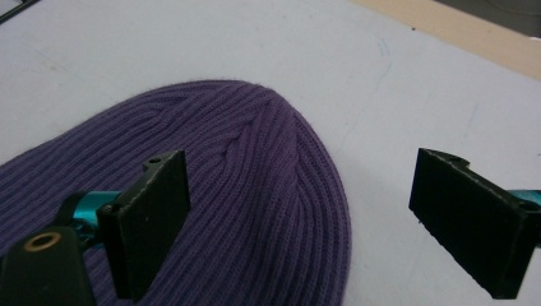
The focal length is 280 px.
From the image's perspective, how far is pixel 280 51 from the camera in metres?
0.233

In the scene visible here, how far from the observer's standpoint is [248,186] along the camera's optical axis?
16.4 cm

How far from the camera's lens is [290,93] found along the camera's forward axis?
21.4 centimetres

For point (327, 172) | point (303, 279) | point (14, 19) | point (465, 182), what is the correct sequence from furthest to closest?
1. point (14, 19)
2. point (327, 172)
3. point (303, 279)
4. point (465, 182)

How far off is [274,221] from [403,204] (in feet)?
0.284

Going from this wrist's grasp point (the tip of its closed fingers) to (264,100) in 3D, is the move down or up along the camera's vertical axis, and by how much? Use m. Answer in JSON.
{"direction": "up", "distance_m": 0.041}

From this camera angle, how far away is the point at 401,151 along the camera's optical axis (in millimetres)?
193

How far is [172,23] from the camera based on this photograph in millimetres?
248

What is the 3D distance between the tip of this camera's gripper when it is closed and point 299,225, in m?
0.052

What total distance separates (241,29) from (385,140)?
15.4 cm

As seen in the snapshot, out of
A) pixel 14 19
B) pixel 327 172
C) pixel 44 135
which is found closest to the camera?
pixel 327 172

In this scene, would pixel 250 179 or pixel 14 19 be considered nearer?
pixel 250 179

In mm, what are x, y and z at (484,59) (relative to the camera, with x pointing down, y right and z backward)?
(-79, 180, -232)

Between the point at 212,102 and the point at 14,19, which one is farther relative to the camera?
the point at 14,19

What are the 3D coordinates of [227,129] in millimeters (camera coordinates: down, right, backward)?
(-14, -27, -173)

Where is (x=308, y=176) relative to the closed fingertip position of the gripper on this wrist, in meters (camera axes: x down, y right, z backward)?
(0.008, 0.013, -0.052)

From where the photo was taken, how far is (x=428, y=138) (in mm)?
198

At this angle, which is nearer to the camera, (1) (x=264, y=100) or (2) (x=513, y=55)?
(1) (x=264, y=100)

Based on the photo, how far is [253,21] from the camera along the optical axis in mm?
249

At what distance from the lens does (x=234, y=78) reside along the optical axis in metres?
0.221

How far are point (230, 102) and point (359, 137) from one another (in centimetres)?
9.4

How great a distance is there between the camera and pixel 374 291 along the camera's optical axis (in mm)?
155

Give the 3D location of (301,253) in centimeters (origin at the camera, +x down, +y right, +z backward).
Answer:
(5.3, 1.6, -14.6)

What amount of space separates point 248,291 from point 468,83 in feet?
0.742

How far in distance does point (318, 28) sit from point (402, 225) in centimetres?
17.6

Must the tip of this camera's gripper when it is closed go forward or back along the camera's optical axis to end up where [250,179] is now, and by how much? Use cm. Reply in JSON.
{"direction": "forward", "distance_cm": 5.3}

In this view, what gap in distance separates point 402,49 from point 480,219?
20.4cm
